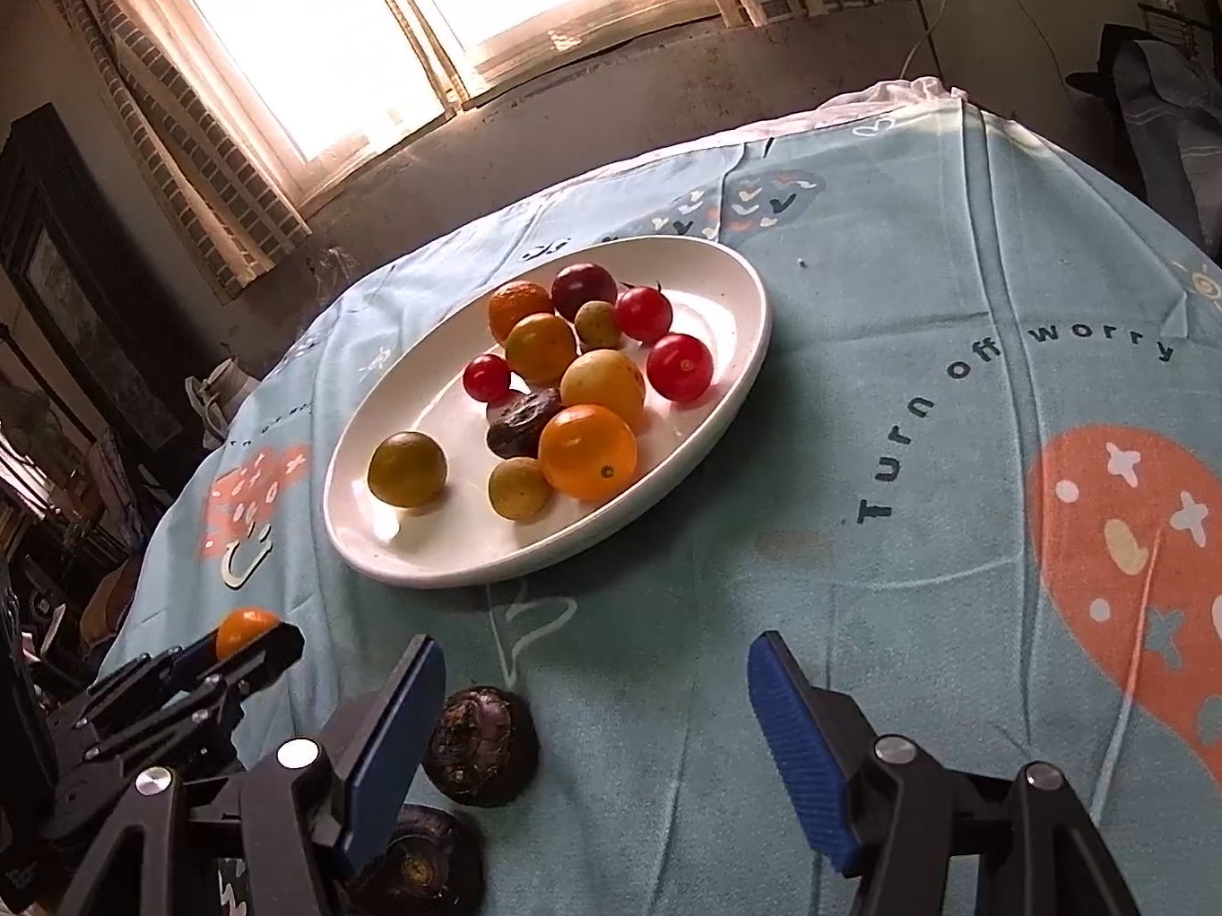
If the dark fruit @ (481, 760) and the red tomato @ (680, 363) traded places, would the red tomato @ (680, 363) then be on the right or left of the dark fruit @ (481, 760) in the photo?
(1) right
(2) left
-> (2) left
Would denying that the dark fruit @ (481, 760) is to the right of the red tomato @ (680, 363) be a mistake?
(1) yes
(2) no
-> (2) no
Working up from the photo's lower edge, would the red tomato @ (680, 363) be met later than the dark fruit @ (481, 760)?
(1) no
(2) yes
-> (2) yes
